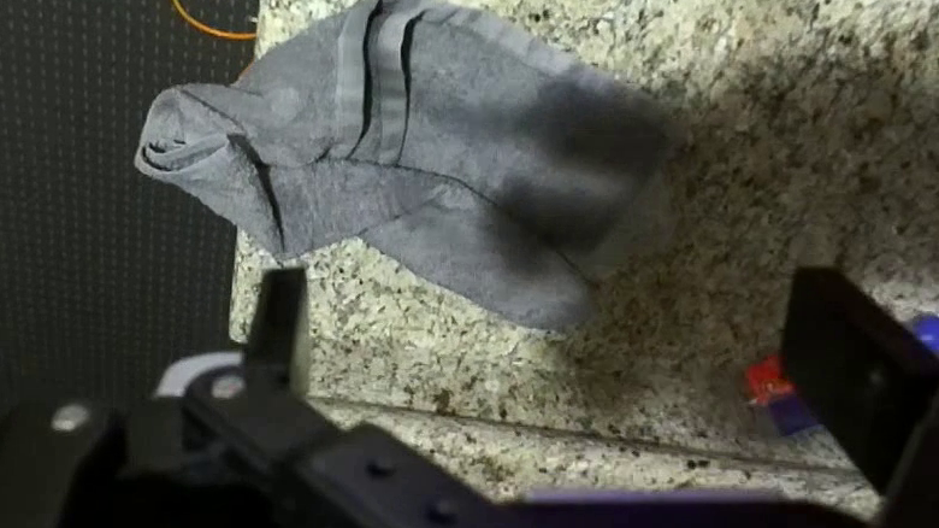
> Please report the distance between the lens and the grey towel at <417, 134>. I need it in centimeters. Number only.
66.4
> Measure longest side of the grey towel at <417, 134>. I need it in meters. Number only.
0.380
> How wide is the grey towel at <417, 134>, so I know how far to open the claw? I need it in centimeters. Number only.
20.0
